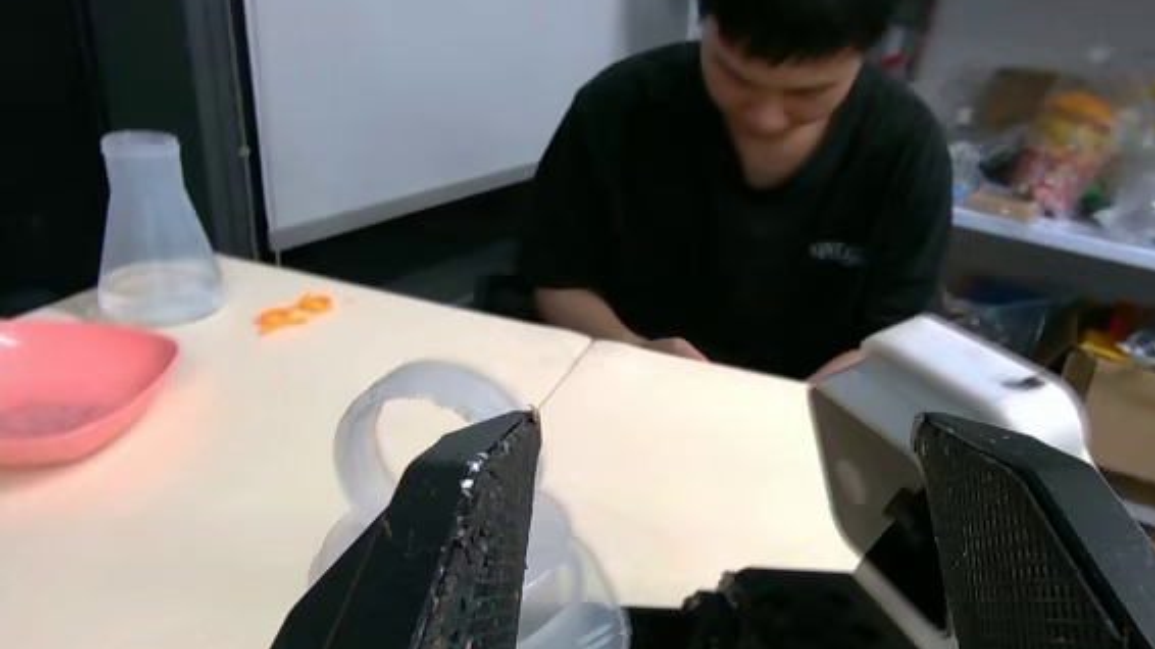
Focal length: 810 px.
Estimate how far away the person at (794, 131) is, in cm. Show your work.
Real span ≈ 43.0 cm
Opposite edges: (556, 131), (939, 131)
Span in the image = 939 - 556 = 383 px
Distance from the camera = focal length × real span / span in the image = 810 × 43.0 / 383 = 90.9 cm
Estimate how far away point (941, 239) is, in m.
0.886
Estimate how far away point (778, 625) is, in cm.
15.6
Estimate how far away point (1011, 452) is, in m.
0.086
